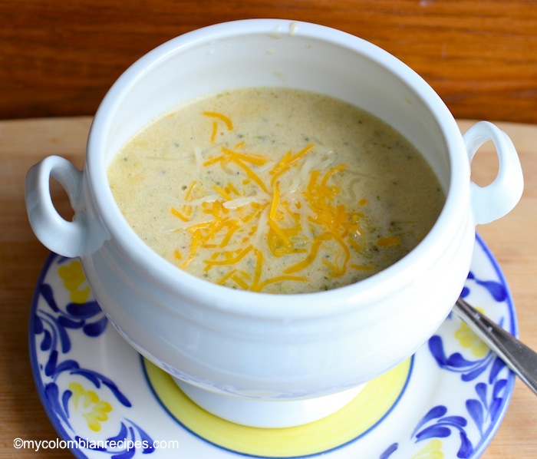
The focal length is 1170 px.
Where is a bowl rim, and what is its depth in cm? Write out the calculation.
Pixel: (252, 298)
Edge pixels: (86, 178), (466, 187)
Apparent size = √((466 − 86)² + (187 − 178)²) = 380 px
Real size ≈ 11.5 cm
Depth = focal length × real size ÷ apparent size = 1170 × 11.5 ÷ 380 = 35.4 cm
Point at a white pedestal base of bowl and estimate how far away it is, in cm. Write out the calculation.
Pixel: (268, 407)
Edge pixels: (177, 384), (349, 401)
Apparent size = √((349 − 177)² + (401 − 384)²) = 173 px
Real size ≈ 5.9 cm
Depth = focal length × real size ÷ apparent size = 1170 × 5.9 ÷ 173 = 39.9 cm
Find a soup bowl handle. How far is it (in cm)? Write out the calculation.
Pixel: (505, 179)
Edge pixels: (490, 123), (498, 218)
Apparent size = √((498 − 490)² + (218 − 123)²) = 95 px
Real size ≈ 3.1 cm
Depth = focal length × real size ÷ apparent size = 1170 × 3.1 ÷ 95 = 38.2 cm
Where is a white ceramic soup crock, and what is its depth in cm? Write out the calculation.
Pixel: (271, 326)
Edge pixels: (53, 249), (517, 199)
Apparent size = √((517 − 53)² + (249 − 199)²) = 467 px
Real size ≈ 14.5 cm
Depth = focal length × real size ÷ apparent size = 1170 × 14.5 ÷ 467 = 36.3 cm
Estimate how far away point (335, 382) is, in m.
0.36
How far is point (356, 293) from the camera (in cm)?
33.8
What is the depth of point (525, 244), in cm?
49.1
